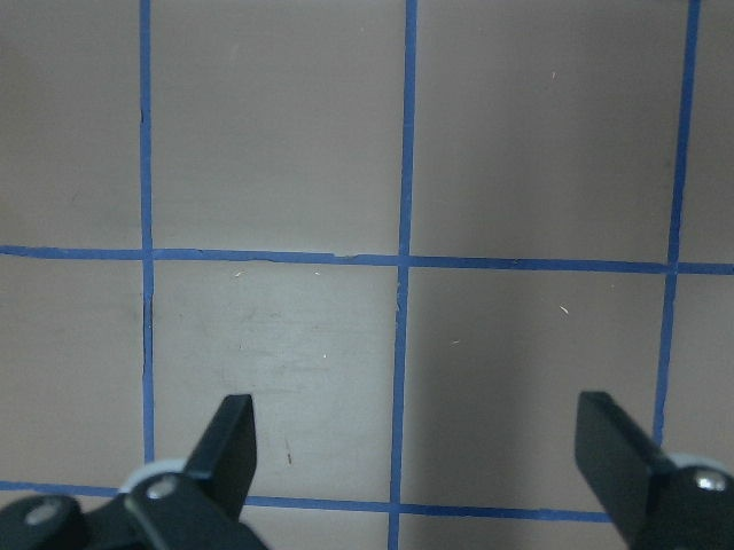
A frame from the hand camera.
sensor-to-point at (468,413) distance - 50.4 cm.
more distant of the point at (76,355) / the point at (184,465) - The point at (76,355).
distance from the point at (690,508) to the point at (184,465) - 9.5 cm.
the point at (656,359) depth (from camera) - 49.0 cm.
